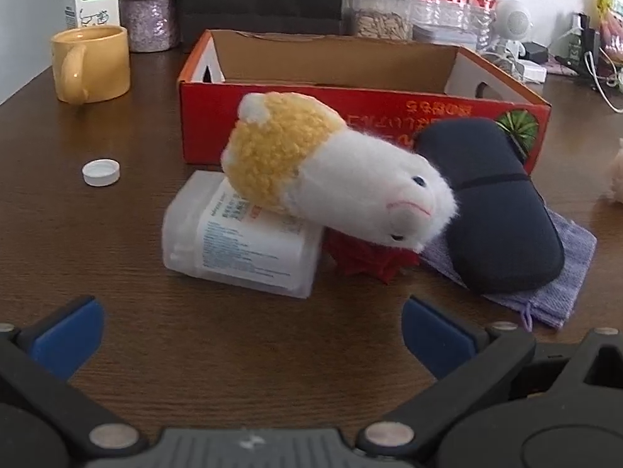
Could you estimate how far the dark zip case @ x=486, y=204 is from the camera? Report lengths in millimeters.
263 mm

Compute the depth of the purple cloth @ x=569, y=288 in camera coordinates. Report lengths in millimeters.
235 mm

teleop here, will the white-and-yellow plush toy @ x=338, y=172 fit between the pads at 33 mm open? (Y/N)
N

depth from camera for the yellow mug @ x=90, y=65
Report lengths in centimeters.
50 cm

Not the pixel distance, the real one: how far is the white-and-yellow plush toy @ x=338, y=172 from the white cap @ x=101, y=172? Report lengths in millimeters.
217 mm

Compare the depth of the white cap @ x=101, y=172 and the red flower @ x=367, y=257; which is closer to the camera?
The red flower

